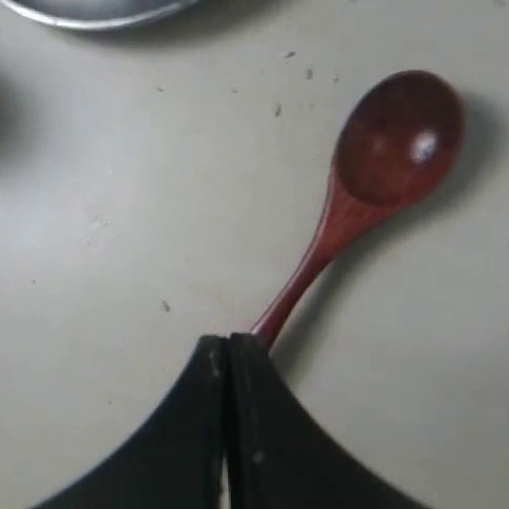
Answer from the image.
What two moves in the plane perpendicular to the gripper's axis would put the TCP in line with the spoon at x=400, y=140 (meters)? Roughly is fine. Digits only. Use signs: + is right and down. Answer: +0.06, -0.04
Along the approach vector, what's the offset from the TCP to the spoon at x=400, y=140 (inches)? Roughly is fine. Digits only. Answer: 3
